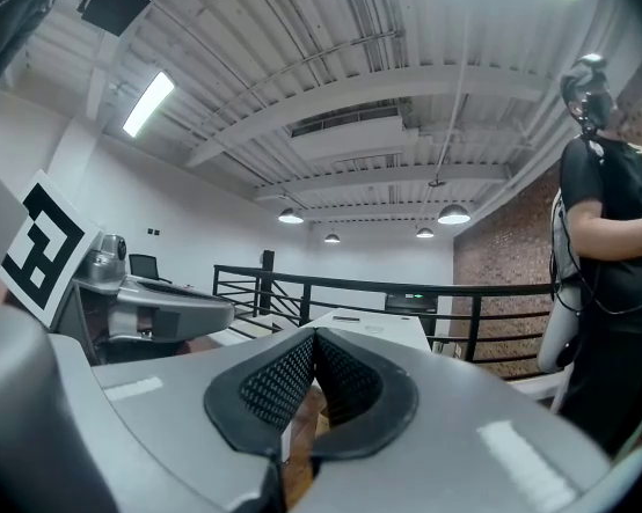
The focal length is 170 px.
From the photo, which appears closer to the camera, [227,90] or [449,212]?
[227,90]

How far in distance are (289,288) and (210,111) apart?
488.3cm

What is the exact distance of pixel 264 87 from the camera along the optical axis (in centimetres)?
141.2

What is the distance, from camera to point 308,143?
2.022 metres

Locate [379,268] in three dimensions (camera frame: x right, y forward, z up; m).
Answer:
(2.000, 5.845, -0.410)

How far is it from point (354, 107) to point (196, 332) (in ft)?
8.157

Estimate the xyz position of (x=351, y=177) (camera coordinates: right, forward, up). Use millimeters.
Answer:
(612, 3198, 1539)

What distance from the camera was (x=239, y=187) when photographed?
3.819 meters

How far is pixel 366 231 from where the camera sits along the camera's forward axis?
607.2 centimetres

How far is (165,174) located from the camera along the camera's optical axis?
227.3 cm

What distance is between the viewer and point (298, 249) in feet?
20.586

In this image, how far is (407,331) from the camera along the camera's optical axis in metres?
0.844

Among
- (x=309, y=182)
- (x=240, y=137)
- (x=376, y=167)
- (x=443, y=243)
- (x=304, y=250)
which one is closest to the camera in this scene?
(x=240, y=137)

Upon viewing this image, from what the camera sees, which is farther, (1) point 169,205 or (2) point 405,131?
(1) point 169,205

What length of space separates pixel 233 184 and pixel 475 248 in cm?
631.6

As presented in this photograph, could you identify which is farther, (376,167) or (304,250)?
(304,250)

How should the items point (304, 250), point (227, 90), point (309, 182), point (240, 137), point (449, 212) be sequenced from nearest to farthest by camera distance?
point (227, 90)
point (240, 137)
point (449, 212)
point (309, 182)
point (304, 250)

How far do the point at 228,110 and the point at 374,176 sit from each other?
2648 mm

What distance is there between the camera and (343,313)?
1.212 metres

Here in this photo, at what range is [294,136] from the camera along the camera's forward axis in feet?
6.383

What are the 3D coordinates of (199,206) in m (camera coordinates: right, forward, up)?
(-2.464, 3.019, 0.981)

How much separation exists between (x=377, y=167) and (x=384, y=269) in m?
3.667

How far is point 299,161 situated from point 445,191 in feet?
11.433
